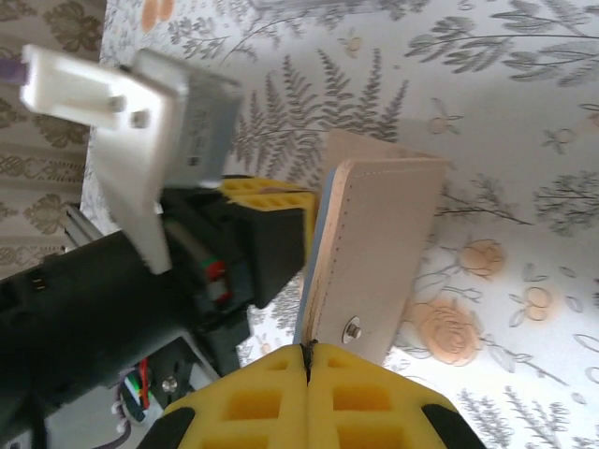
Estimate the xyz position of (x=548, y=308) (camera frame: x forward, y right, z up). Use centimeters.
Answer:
(14.3, 9.7, -3.3)

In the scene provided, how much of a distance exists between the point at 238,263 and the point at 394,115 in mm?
114

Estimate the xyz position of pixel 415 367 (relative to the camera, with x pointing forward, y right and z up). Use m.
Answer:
(0.180, 0.056, -0.071)

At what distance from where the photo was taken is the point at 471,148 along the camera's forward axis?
0.164 metres

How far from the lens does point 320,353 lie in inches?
3.26

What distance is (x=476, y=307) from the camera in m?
0.161

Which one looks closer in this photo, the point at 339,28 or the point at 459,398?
the point at 459,398

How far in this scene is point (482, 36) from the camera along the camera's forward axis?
6.35 inches

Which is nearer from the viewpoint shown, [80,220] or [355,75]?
[355,75]

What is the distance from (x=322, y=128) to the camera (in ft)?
0.734

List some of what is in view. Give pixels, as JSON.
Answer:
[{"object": "tan card holder", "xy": [379, 234]}, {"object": "metal snap stud", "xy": [353, 327]}]

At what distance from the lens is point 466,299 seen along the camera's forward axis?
164mm

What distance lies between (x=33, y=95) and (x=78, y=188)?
0.535 m

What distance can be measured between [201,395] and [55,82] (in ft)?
0.383

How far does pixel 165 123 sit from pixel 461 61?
0.135 metres

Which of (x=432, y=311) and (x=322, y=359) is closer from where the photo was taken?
(x=322, y=359)

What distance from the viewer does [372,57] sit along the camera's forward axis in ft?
0.656

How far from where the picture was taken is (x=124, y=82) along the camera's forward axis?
12.0 cm
